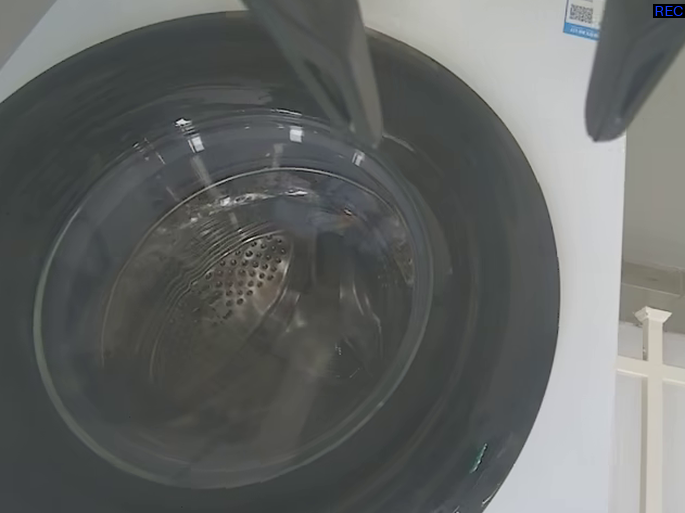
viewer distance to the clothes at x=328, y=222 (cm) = 49.9
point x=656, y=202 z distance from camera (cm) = 91.4
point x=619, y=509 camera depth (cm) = 104.9
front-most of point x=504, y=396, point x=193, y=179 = point x=504, y=396
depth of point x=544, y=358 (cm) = 37.3
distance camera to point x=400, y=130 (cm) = 47.2
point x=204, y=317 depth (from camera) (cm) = 47.5
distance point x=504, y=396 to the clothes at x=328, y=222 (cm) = 22.3
